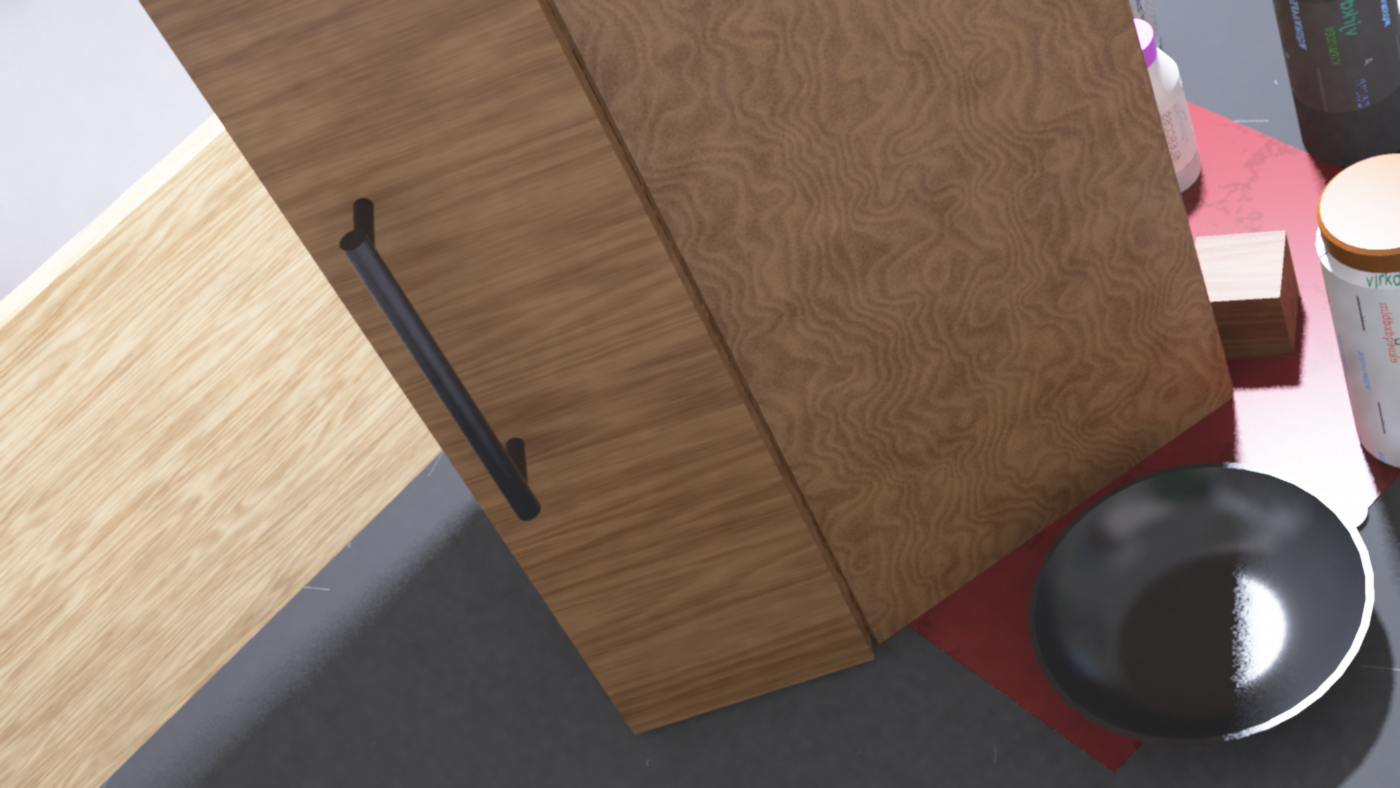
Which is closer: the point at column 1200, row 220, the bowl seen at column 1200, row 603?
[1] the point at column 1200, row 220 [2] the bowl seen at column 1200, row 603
[2] the bowl seen at column 1200, row 603
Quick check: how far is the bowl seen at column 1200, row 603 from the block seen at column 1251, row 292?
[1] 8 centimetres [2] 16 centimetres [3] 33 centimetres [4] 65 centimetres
[2] 16 centimetres
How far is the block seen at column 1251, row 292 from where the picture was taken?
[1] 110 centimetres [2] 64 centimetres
[1] 110 centimetres
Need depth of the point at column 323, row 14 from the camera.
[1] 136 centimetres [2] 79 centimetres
[2] 79 centimetres
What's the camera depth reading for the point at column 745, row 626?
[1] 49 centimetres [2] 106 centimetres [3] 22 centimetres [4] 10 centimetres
[2] 106 centimetres
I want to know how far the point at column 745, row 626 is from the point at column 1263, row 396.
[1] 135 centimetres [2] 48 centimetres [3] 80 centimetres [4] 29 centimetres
[4] 29 centimetres
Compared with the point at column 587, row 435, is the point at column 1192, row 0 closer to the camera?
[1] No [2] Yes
[1] No
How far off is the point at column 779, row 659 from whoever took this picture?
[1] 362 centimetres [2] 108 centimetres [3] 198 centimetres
[2] 108 centimetres
